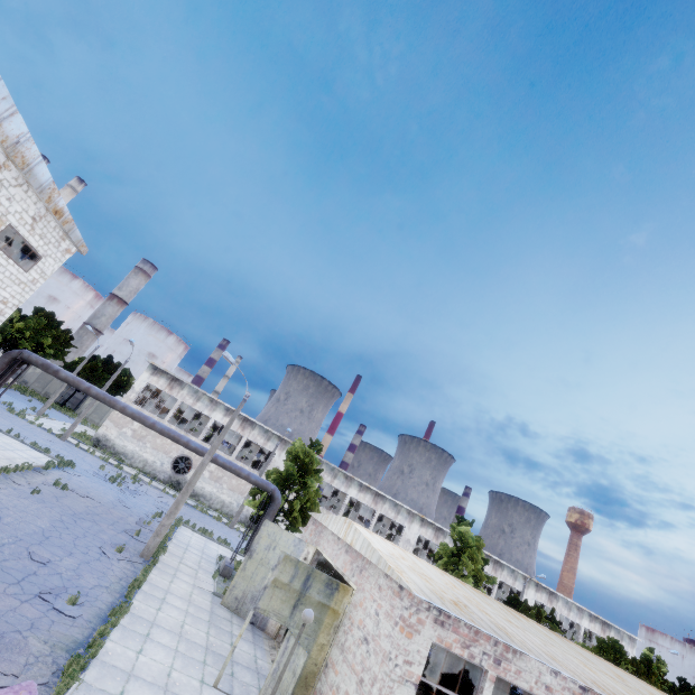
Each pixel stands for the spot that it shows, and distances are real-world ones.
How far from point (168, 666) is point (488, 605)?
1058 centimetres

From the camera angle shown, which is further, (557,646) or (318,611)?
(557,646)

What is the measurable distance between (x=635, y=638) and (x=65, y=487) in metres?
69.0

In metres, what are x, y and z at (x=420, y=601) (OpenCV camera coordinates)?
(1.81, 6.31, 8.84)

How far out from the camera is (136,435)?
37.0 meters

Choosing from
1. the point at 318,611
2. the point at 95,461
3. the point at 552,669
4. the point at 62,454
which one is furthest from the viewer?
the point at 95,461

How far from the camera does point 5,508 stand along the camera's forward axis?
1402 cm

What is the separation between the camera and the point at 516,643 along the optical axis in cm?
947

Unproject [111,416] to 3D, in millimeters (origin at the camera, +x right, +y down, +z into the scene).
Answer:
(-24485, 7225, 36817)

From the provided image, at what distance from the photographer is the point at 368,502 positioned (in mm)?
42408

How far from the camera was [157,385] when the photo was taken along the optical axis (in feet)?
128

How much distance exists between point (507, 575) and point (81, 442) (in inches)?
2020

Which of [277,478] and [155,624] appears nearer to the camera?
[155,624]

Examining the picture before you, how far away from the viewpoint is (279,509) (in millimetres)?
23781

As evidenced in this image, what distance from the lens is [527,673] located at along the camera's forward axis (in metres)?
9.16

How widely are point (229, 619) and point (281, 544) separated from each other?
3455mm

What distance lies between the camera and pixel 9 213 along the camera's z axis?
1459 cm

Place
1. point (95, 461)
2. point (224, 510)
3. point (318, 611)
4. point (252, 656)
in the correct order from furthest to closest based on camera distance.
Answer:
point (224, 510) > point (95, 461) > point (252, 656) > point (318, 611)

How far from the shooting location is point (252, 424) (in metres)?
40.8

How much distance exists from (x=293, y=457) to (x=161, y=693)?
16.5 metres

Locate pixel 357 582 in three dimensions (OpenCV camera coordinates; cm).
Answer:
(30, 783, 1183)

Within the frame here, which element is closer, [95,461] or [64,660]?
[64,660]

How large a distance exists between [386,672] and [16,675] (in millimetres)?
7939
